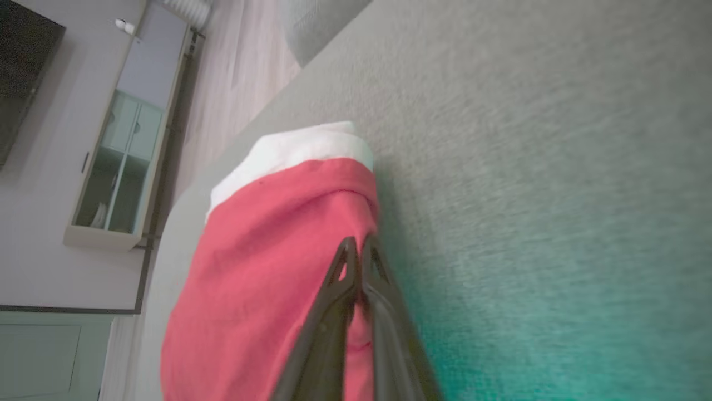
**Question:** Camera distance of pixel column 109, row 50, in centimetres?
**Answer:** Approximately 215.8 centimetres.

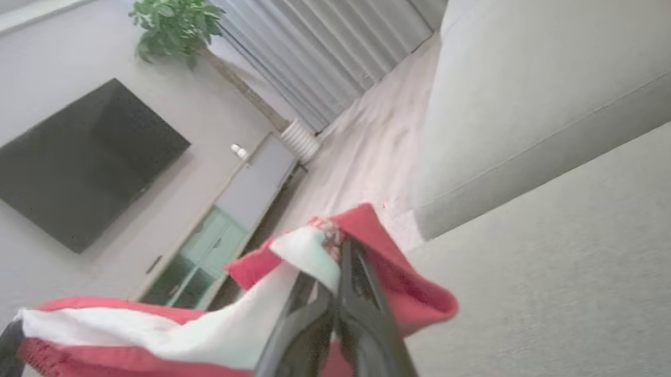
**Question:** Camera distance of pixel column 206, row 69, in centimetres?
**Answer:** Approximately 384.9 centimetres.

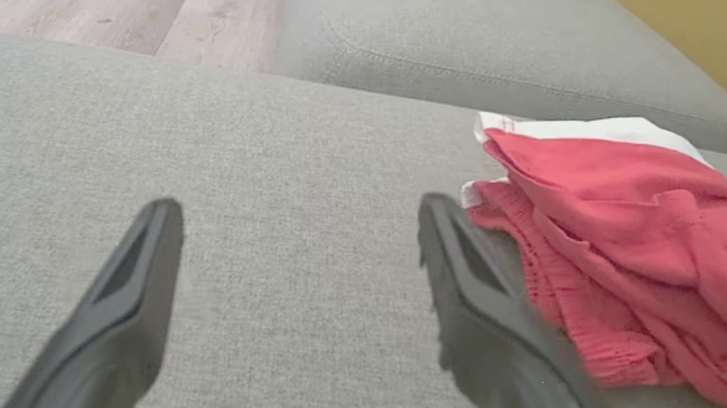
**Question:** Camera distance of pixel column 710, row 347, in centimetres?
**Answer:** Approximately 26.0 centimetres.

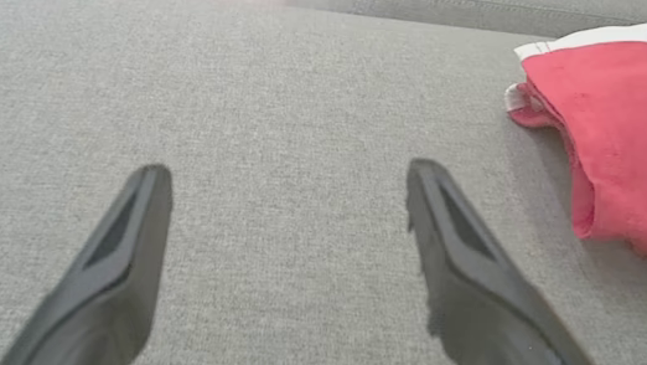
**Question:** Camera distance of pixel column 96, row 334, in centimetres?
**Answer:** Approximately 7.4 centimetres.

